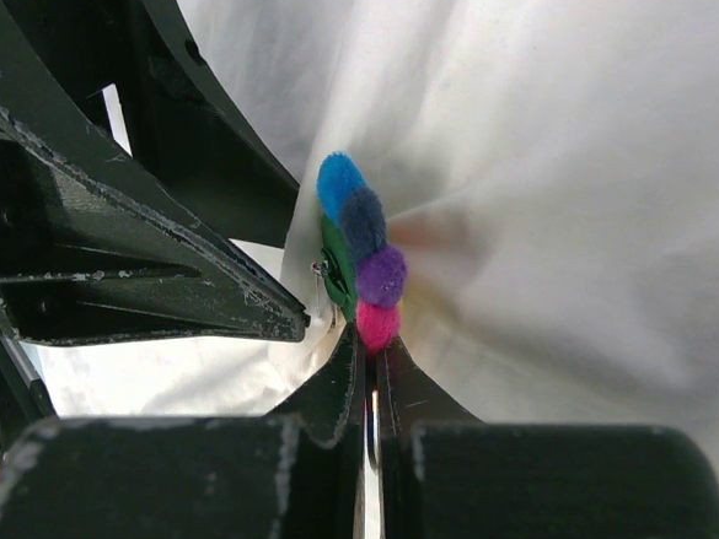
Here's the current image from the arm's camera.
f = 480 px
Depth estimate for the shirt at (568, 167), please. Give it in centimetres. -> 12.9 cm
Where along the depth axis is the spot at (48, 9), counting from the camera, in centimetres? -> 13.5 cm
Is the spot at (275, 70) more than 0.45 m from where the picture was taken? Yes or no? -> no
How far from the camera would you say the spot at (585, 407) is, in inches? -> 4.8 in
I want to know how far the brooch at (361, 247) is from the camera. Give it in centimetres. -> 12.0 cm
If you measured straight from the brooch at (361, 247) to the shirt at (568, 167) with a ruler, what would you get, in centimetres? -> 6.1 cm
